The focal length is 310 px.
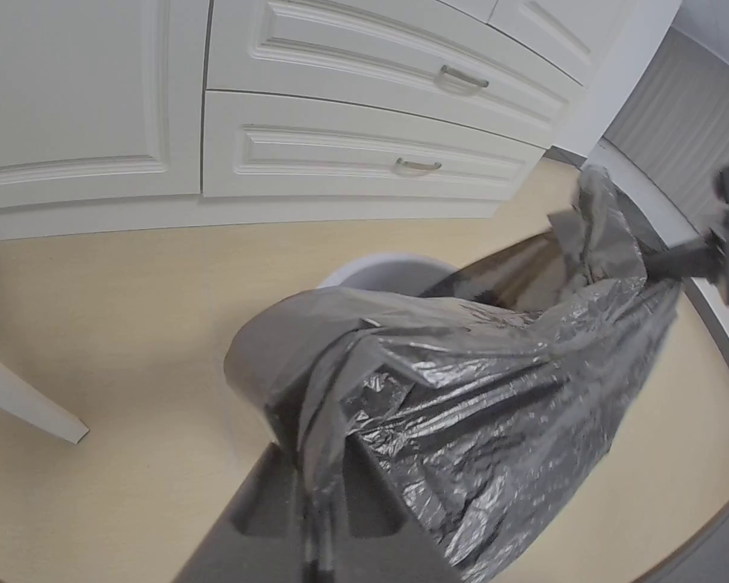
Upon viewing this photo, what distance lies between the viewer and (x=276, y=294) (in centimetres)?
49.5

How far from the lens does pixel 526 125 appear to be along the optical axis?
604mm

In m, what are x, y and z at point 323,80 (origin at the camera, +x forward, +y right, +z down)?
(0.369, -0.050, -0.292)

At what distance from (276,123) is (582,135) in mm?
2207

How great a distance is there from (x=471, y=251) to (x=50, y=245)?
35.57 inches

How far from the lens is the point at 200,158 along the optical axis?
1.288 feet

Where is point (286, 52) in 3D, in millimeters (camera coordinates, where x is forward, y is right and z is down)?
(315, -91, -301)

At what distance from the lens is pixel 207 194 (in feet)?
1.48

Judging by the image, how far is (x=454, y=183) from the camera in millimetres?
688

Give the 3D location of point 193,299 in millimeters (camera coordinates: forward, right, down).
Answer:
(429, -260, 17)

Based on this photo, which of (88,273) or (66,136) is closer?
(66,136)

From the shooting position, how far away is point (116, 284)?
38.6cm

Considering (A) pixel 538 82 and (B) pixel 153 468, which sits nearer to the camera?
(B) pixel 153 468

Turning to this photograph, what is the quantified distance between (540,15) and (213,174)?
2.067 feet

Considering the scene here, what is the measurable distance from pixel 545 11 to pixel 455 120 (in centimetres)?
26.9

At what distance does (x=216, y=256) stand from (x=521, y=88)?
663 mm

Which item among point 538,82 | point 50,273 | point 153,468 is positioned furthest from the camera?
point 538,82

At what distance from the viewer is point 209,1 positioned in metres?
0.22

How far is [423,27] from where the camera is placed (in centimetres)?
34.9

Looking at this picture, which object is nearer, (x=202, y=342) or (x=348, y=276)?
(x=348, y=276)

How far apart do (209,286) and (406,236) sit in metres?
0.45

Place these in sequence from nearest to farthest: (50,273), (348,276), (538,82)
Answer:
(348,276)
(50,273)
(538,82)

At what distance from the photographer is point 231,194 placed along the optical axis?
1.541 feet
